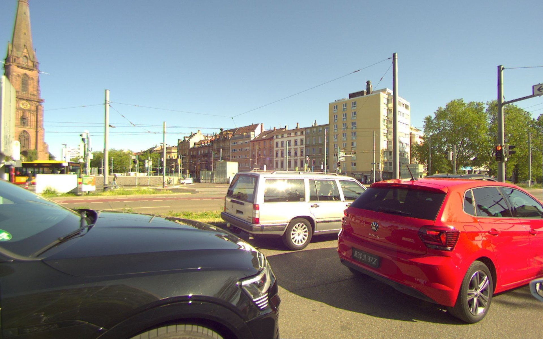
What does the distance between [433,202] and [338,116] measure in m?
80.3

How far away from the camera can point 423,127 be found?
73.2 m

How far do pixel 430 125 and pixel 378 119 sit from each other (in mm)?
13116

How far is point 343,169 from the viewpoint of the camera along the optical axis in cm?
7883

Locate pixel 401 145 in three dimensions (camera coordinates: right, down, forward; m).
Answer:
(36.11, -7.06, 78.63)

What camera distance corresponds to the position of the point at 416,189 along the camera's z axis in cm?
320

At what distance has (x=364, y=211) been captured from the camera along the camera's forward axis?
345cm

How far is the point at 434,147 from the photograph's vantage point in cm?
6767

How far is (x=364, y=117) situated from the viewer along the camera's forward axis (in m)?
74.2

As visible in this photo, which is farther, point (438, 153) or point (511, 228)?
point (438, 153)

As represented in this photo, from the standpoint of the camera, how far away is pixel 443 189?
309cm

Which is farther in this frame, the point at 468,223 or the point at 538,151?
the point at 538,151

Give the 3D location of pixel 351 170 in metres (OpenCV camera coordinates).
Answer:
(21.59, -0.35, 76.79)

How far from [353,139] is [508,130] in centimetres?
3370

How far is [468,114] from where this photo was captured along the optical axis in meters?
59.6

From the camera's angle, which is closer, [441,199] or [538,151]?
[441,199]

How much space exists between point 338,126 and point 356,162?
11.5 metres

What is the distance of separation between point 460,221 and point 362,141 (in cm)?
7532

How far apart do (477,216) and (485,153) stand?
83660 millimetres

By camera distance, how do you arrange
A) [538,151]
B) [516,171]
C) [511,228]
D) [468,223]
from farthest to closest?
[516,171], [538,151], [511,228], [468,223]

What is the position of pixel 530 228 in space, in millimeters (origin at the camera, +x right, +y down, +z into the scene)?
(3189, 679, 3454)

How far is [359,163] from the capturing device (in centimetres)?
7518

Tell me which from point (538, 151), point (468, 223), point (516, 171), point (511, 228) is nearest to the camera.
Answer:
point (468, 223)
